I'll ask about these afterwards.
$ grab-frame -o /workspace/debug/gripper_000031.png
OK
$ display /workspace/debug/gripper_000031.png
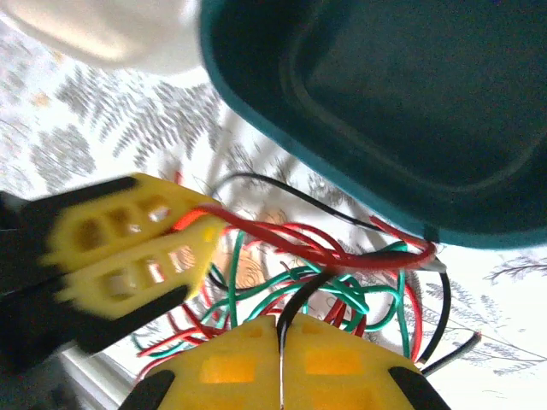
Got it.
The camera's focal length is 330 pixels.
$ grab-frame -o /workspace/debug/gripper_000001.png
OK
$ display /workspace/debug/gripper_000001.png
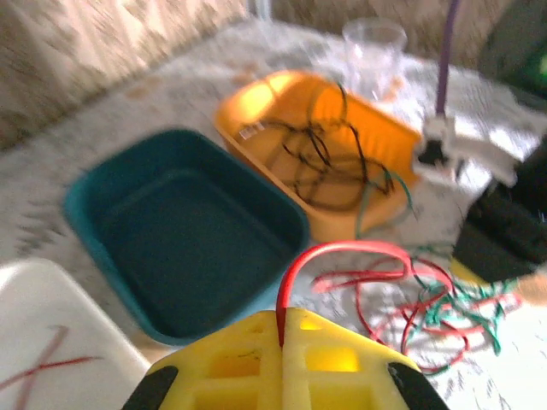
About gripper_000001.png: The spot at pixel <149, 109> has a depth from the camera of 535 mm.
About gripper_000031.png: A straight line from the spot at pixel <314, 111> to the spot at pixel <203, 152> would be 76 mm long.
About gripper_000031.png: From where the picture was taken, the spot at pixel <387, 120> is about 169 mm away.
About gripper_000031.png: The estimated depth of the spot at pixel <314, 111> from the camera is 182 mm.
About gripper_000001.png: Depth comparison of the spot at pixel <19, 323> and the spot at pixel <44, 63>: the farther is the spot at pixel <44, 63>.
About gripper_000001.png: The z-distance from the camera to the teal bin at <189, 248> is 359 mm.
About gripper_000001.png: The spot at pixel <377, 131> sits 401 mm from the camera.
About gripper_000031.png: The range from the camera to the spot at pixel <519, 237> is 105 mm.
